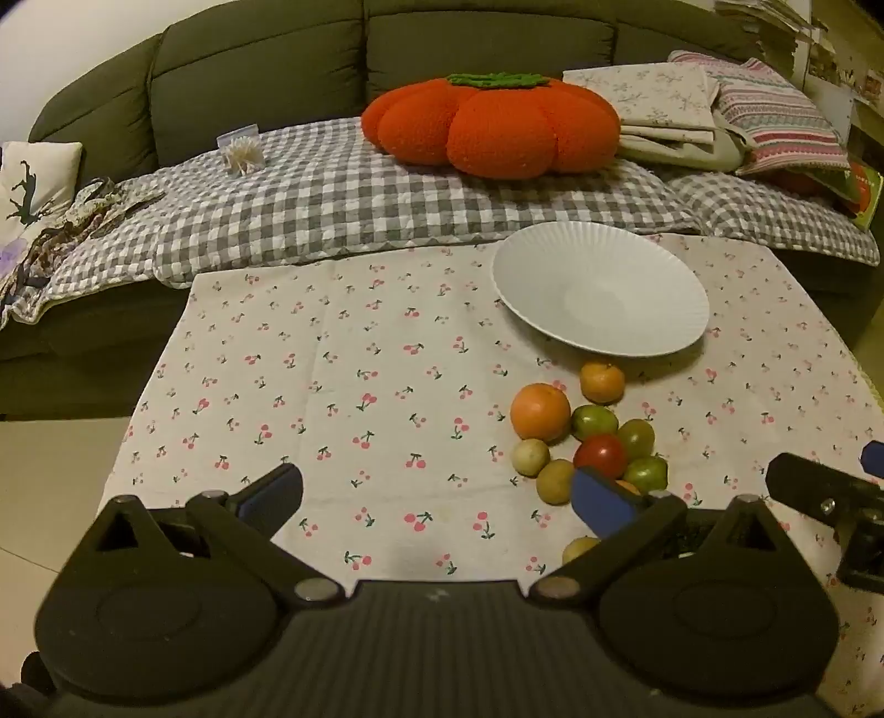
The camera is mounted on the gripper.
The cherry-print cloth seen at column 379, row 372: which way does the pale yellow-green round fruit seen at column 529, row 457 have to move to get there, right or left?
left

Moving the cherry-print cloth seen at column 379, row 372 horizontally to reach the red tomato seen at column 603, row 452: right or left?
right

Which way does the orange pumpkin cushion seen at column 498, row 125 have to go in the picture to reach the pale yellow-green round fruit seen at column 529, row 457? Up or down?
down

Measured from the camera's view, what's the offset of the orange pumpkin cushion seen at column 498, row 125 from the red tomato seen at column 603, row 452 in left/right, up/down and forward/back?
3.6 cm to the left, 32.8 cm up, 15.6 cm forward

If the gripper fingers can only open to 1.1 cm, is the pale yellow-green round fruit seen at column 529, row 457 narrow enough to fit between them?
no

